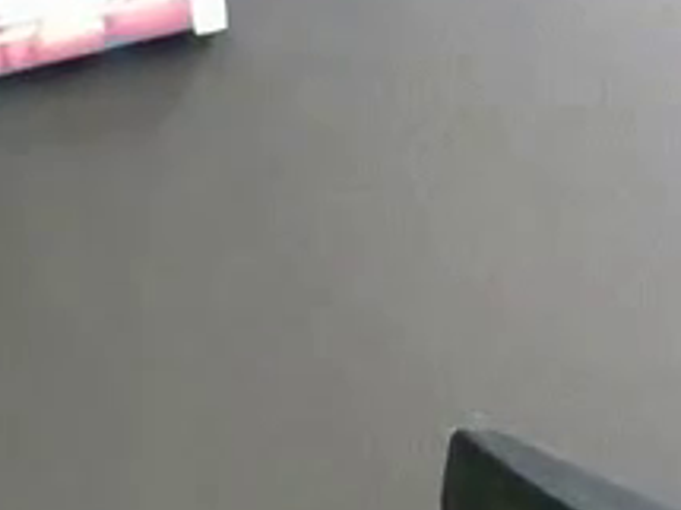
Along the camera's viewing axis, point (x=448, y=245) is 22.5cm out.
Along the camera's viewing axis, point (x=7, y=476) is 19.7cm out.
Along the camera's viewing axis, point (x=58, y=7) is 22.6cm out.
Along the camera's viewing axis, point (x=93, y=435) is 20.2cm out.
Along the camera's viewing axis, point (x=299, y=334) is 21.4cm out.
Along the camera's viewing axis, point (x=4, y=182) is 22.5cm out.
